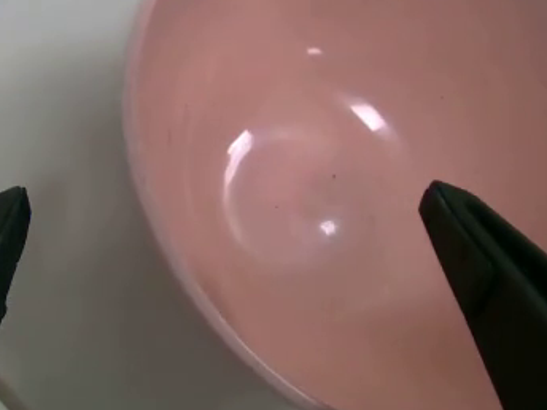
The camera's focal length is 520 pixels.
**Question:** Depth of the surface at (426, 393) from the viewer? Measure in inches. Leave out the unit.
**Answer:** 5.6

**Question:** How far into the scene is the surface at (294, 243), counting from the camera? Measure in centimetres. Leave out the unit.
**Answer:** 19.5

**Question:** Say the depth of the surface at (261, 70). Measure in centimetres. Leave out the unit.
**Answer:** 19.2

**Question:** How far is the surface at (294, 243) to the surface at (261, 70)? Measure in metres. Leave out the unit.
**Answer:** 0.064

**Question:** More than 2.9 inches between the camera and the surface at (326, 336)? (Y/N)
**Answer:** Y.

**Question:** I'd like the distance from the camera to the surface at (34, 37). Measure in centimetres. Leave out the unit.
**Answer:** 19.7

